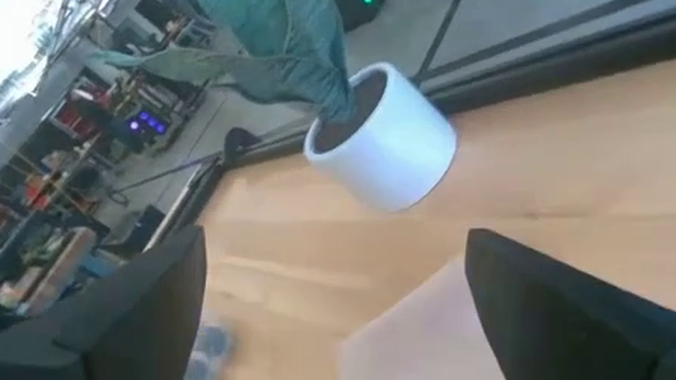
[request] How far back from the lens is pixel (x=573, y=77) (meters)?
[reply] 0.321 m
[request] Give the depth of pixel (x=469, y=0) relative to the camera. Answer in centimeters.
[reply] 257.0 cm
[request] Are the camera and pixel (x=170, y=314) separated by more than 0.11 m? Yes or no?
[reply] no
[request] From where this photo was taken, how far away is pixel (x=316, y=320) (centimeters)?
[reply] 37.2 cm
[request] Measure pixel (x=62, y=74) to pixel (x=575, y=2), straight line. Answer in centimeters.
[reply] 355.5 cm
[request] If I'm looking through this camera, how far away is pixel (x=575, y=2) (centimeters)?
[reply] 192.1 cm
